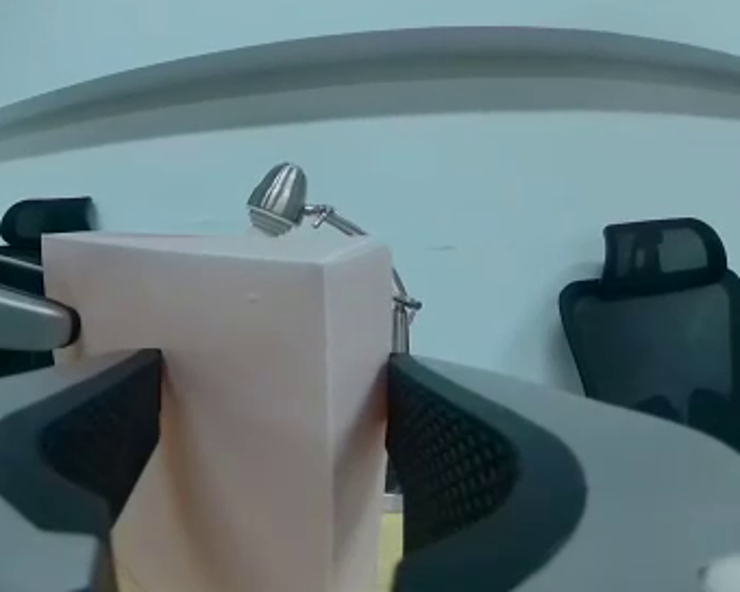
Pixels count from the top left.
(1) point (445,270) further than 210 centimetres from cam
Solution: No.
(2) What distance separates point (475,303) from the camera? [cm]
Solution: Looks like 87 centimetres.
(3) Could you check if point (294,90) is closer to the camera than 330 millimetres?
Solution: No.
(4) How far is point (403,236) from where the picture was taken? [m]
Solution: It's 0.82 metres away.
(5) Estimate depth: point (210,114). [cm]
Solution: About 71 centimetres.
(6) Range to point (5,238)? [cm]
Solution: 61 centimetres or so.
